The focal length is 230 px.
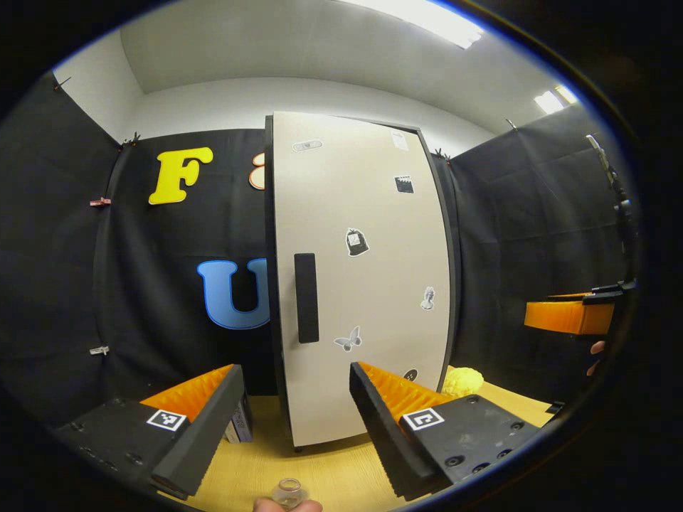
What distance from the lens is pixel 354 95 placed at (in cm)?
108.1

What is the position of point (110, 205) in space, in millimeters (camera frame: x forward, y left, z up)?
(576, 978, 268)

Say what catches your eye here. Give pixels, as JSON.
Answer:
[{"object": "light wooden table", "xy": [332, 476]}, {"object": "small clear bottle", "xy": [288, 491]}, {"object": "black handle", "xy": [306, 297]}]

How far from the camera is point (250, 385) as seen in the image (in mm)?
745

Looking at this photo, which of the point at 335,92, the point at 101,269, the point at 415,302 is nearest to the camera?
the point at 415,302

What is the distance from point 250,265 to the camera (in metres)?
0.800

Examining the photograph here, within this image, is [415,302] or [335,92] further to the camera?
[335,92]

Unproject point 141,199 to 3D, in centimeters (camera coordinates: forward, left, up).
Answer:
(65.4, 82.4, 28.5)

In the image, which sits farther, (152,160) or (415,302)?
(152,160)

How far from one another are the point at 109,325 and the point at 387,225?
1093mm

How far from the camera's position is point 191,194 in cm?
74.7

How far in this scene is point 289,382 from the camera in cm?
35.2

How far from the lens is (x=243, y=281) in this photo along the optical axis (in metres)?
0.788

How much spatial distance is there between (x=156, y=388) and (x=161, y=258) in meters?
0.700

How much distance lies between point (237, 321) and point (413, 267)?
67.1 cm

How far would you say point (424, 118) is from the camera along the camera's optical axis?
49.06 inches

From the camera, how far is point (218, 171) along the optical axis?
2.624ft

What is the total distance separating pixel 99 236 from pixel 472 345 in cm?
170.2
